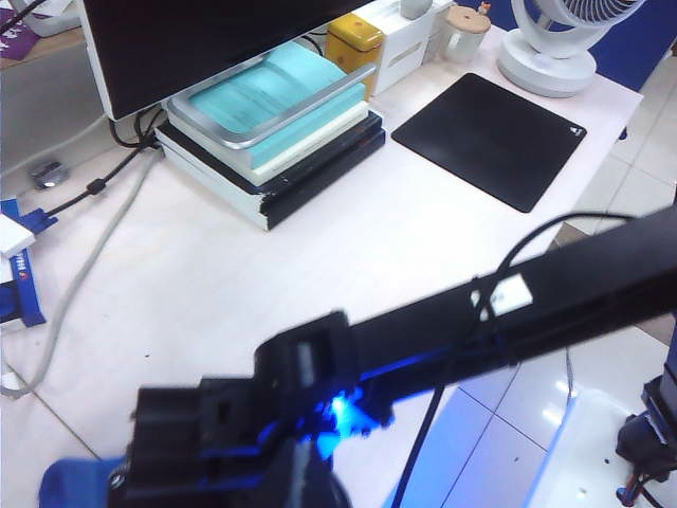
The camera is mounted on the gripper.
What is the depth separation between the surface at x=434, y=79 and the surface at x=635, y=197, the farther of the two in cm? Round it.
Answer:
111 cm
What's the distance between the surface at x=434, y=79 and the surface at x=68, y=274 in cm? Round it.
Answer:
76 cm
Which is at a greater distance from the camera, the surface at x=68, y=274 or the surface at x=566, y=158?
Answer:
the surface at x=566, y=158
By what amount is the surface at x=506, y=441 deeper than the surface at x=570, y=28 in cm? Round it.
Answer:
38 cm
Please report the distance between the lens and the surface at x=525, y=144. Report lengths in cm. Round it.
Answer:
88 cm
Can you measure the surface at x=506, y=441 to the surface at x=635, y=197 in cm? Round it.
Answer:
134 cm
